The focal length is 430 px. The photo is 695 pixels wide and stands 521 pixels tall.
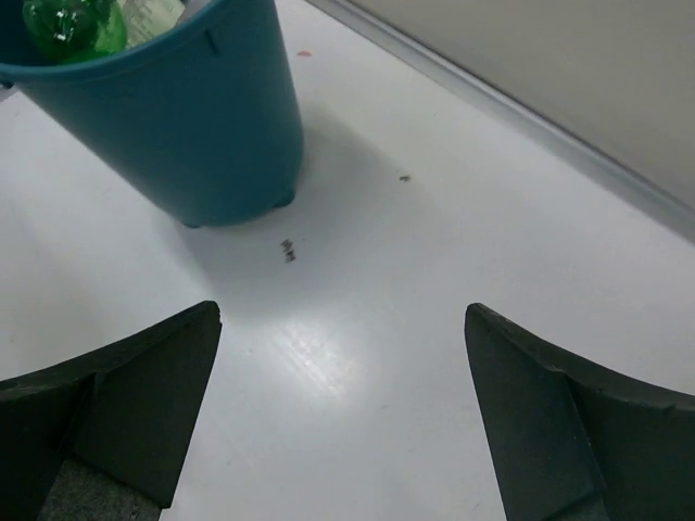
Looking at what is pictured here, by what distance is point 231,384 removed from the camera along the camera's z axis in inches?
17.39

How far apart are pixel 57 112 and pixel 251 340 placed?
0.27 meters

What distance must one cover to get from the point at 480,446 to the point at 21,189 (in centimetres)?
67.3

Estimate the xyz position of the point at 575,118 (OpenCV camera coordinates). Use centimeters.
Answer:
(27.0, -17.2, 52.3)

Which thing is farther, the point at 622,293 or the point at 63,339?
the point at 63,339

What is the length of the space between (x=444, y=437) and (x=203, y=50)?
0.38 m

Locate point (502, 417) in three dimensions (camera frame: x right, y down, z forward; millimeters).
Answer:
(38, 42, 110)

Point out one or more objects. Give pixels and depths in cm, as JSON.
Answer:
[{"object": "round teal-blue plastic bin", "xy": [207, 118], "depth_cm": 34.3}, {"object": "green plastic bottle", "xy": [65, 25], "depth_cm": 30.1}]

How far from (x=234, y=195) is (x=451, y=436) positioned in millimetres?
323

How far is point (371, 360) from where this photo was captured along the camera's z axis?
0.44m

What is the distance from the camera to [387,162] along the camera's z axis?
539 millimetres

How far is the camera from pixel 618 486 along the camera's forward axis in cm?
6.4

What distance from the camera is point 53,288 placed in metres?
0.52

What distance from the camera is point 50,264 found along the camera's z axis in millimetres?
530

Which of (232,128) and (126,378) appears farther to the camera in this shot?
(232,128)

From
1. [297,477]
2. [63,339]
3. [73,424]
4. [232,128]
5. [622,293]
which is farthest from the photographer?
[63,339]

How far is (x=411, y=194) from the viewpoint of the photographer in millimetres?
516

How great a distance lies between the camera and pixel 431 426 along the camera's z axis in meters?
0.41
